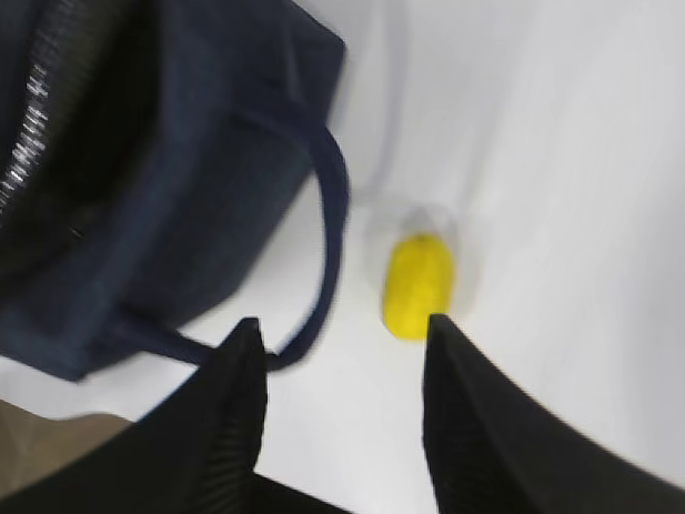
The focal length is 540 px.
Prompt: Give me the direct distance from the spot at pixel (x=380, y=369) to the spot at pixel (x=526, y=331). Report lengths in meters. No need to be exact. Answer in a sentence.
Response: The vector from the spot at pixel (x=380, y=369) to the spot at pixel (x=526, y=331) has a length of 0.11 meters.

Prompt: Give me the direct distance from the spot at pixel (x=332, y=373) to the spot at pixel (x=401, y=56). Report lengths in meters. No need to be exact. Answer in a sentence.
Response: The vector from the spot at pixel (x=332, y=373) to the spot at pixel (x=401, y=56) has a length of 0.24 meters.

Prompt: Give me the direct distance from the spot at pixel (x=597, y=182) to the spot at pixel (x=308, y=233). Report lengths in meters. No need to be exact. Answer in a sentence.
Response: The vector from the spot at pixel (x=597, y=182) to the spot at pixel (x=308, y=233) has a length of 0.21 meters.

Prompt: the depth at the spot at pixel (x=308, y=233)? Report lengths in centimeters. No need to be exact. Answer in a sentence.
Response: The spot at pixel (x=308, y=233) has a depth from the camera of 42 centimeters.

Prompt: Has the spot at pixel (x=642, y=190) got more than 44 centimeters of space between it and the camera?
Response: Nope

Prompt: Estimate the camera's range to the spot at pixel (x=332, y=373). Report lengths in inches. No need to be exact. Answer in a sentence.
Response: In this image, the depth of the spot at pixel (x=332, y=373) is roughly 16 inches.

